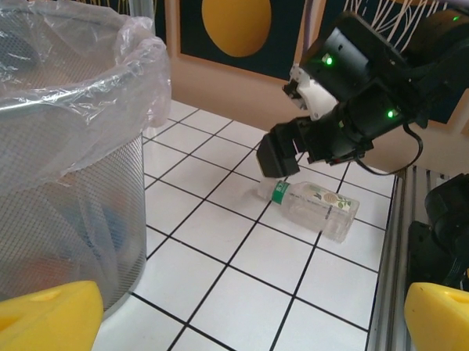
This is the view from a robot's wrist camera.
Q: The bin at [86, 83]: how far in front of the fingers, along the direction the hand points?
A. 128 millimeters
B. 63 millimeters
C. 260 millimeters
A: A.
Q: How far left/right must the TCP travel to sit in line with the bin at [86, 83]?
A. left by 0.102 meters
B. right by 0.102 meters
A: A.
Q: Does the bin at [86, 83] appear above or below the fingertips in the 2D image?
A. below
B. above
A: B.
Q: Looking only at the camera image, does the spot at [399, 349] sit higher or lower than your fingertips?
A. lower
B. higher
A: A.
